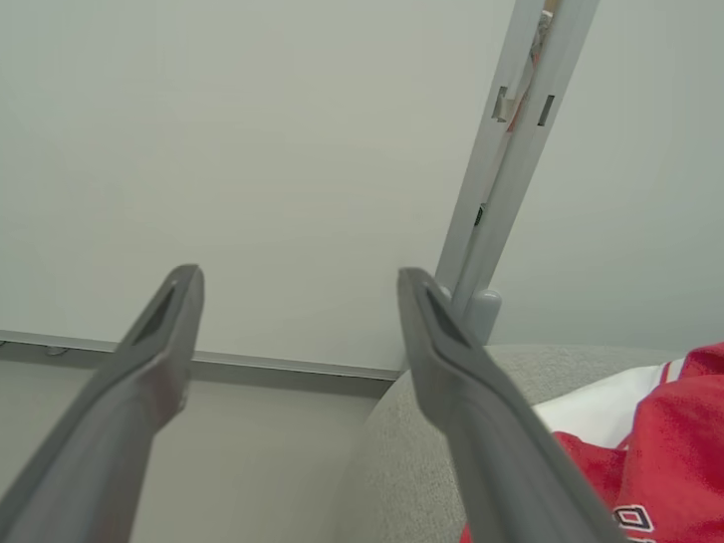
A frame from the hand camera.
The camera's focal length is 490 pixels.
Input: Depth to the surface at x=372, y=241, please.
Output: 659 millimetres
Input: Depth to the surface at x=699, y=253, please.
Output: 718 millimetres
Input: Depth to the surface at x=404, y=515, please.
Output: 322 millimetres
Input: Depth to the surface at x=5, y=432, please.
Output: 591 millimetres
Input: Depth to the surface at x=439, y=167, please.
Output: 626 millimetres
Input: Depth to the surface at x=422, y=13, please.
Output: 545 millimetres
